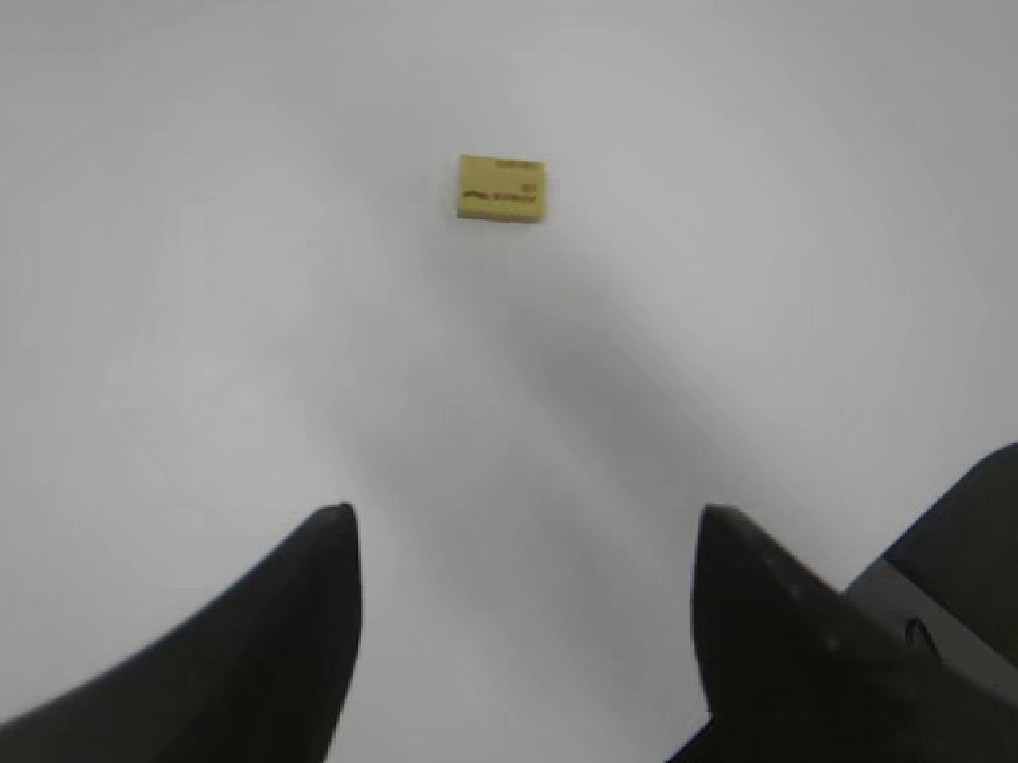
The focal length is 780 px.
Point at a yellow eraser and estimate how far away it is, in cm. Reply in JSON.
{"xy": [500, 189], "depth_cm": 28.9}
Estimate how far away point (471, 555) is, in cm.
29.0
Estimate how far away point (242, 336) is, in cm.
28.8
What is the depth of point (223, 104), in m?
0.293
